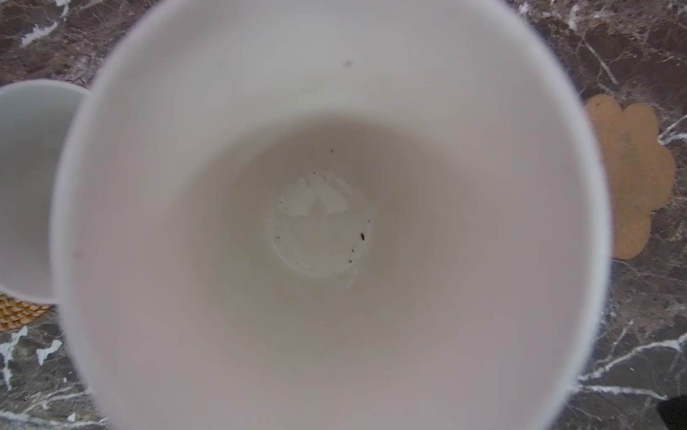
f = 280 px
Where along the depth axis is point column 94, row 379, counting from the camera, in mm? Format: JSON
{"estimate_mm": 37}
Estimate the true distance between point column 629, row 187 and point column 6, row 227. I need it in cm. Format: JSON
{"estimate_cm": 41.4}
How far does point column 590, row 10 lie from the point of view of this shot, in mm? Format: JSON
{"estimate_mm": 257}
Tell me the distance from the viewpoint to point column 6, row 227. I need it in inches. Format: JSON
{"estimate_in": 4.4}
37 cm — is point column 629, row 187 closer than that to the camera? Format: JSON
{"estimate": true}
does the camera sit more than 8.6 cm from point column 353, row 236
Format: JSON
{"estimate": true}
